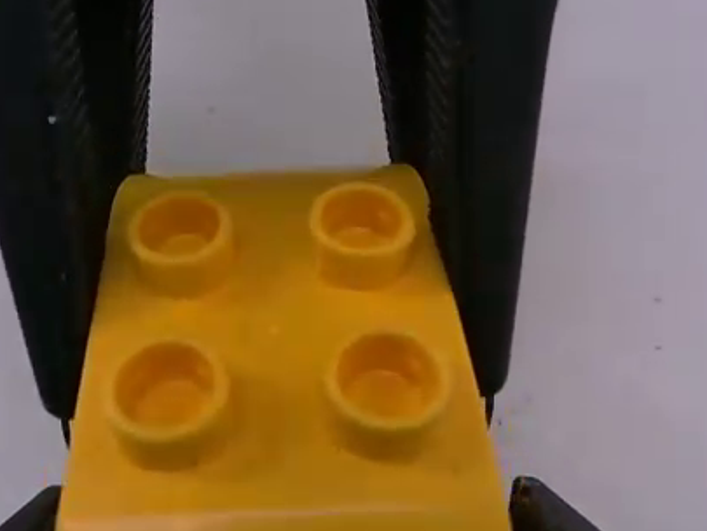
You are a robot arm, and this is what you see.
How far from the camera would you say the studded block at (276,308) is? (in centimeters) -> 6.6
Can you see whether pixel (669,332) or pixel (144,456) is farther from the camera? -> pixel (669,332)
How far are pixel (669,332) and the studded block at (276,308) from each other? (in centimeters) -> 9.7
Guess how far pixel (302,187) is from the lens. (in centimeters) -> 7.6
